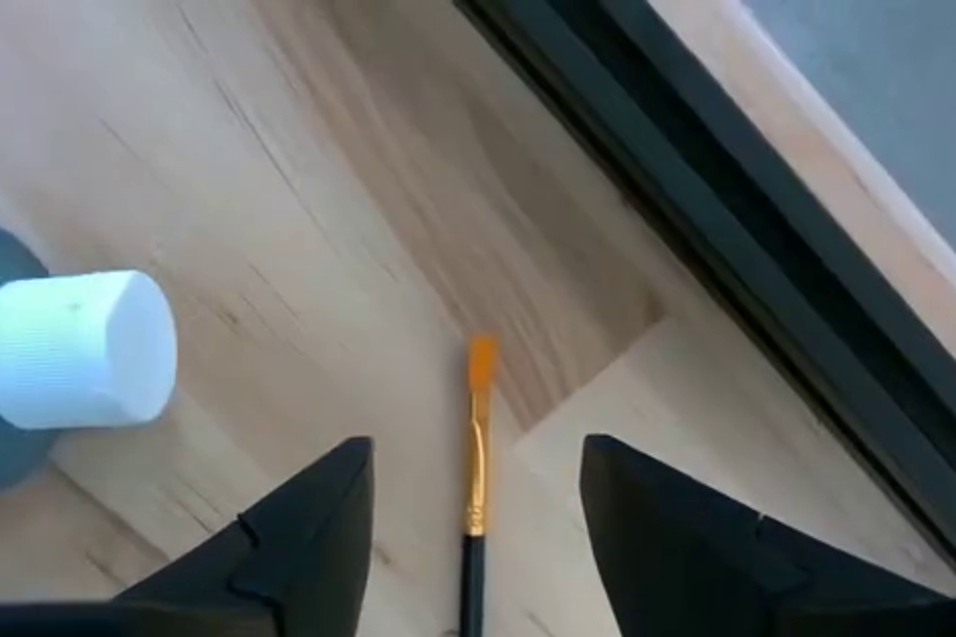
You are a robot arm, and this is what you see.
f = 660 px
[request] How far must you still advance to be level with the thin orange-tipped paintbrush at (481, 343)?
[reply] Approximately 3.4 centimetres.
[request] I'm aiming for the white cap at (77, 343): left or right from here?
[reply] The answer is left.
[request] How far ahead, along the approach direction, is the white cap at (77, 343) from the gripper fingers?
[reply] Around 0.5 centimetres to go.
